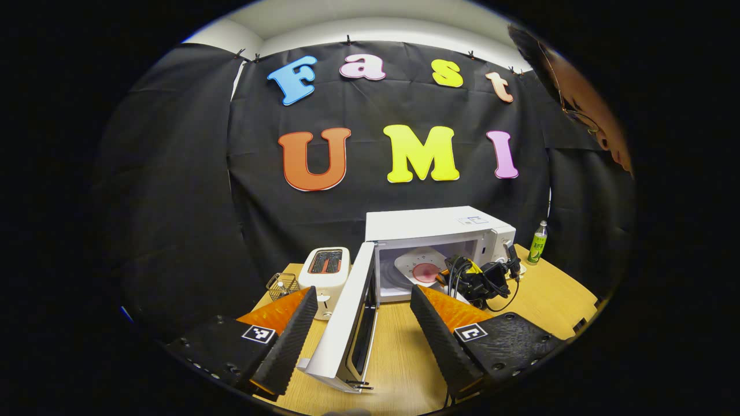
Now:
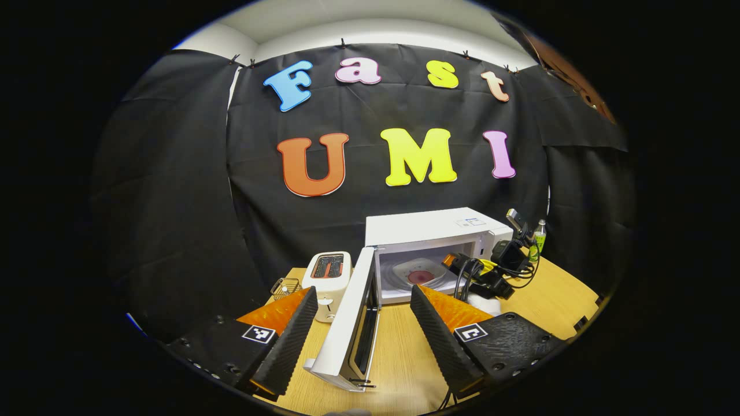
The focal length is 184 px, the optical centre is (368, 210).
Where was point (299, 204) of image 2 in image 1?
[298, 199]
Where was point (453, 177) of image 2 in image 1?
[455, 175]
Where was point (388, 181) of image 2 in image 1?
[390, 178]
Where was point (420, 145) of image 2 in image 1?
[422, 143]
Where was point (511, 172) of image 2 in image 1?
[514, 173]
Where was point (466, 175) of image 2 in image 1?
[469, 175]
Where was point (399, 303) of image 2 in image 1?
[399, 302]
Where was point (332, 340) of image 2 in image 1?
[328, 339]
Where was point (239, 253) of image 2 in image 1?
[235, 247]
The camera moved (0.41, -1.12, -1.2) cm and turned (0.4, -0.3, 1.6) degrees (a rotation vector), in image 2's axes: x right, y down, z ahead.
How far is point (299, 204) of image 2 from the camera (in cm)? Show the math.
Match in image 1: (298, 199)
Lens distortion: small
With the camera's turn undone = (298, 199) rotated by (-0.4, 0.3, -1.6) degrees = (299, 202)
Parallax in y = 202 - 204 = -2 px, too small to triangulate
Estimated depth ≈ 71.1 cm
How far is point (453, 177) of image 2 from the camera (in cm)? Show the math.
Match in image 1: (455, 175)
Lens distortion: too large to triangulate
Estimated depth ≈ 75.6 cm
